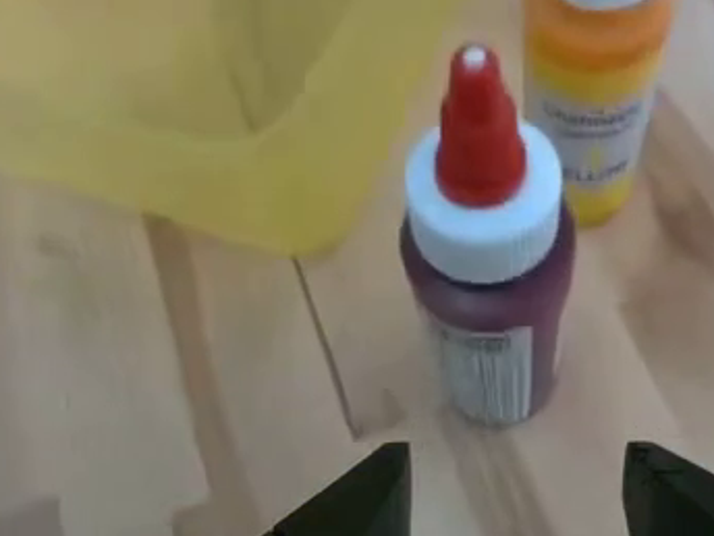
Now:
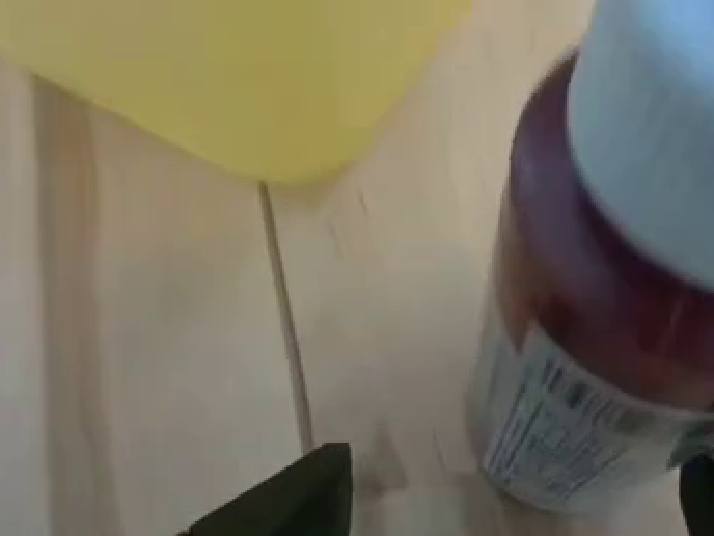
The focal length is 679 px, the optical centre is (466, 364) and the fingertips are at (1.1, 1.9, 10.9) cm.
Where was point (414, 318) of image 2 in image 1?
[396, 321]
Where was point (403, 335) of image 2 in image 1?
[391, 332]
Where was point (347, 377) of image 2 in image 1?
[361, 362]
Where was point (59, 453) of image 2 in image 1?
[200, 434]
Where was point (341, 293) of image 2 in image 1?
[350, 313]
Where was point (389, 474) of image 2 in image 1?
[394, 414]
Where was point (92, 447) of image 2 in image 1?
[219, 428]
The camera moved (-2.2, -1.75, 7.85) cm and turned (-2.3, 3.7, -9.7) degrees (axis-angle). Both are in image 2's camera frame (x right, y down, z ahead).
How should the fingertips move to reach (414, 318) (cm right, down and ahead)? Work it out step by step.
Same point in image 1: (396, 321)
Lens distortion: small
With the camera's turn undone = (396, 321) rotated by (2.3, -3.7, 9.7) degrees = (362, 278)
Shift in x = 362 - 414 = -52 px
Pixels from centre = 362 - 466 = -104 px
Depth = (focal length * move right - pixels from centre * move ahead) / shift = (679 * (-2.2) - (-104) * 7.85) / (-52) = (-1493.8 - (-816.4)) / (-52) = -677.4 / (-52) = 13.0 cm
Right of the camera = (x - centre x) * depth / focal length = (414 - 466) * 13.0 / 679 = -1.0 cm
Down from the camera = (y - centre y) * depth / focal length = (318 - 364) * 13.0 / 679 = -0.9 cm
Offset = (right, down, depth) - fingertips = (-1.0, -0.9, 13.0) - (1.1, 1.9, 10.9) = (-2.1, -2.8, 2.1) cm
Between the fingers? no
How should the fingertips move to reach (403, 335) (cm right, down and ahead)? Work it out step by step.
Same point in image 1: (391, 332)
Lens distortion: small
With the camera's turn undone = (391, 332) rotated by (2.3, -3.7, 9.7) degrees = (355, 288)
Shift in x = 355 - 403 = -48 px
Pixels from centre = 355 - 466 = -111 px
Depth = (focal length * move right - pixels from centre * move ahead) / shift = (679 * (-2.2) - (-111) * 7.85) / (-48) = (-1493.8 - (-871.35)) / (-48) = -622.45 / (-48) = 13.0 cm
Right of the camera = (x - centre x) * depth / focal length = (403 - 466) * 13.0 / 679 = -1.2 cm
Down from the camera = (y - centre y) * depth / focal length = (335 - 364) * 13.0 / 679 = -0.6 cm
Offset = (right, down, depth) - fingertips = (-1.2, -0.6, 13.0) - (1.1, 1.9, 10.9) = (-2.3, -2.5, 2.1) cm
Between the fingers? no
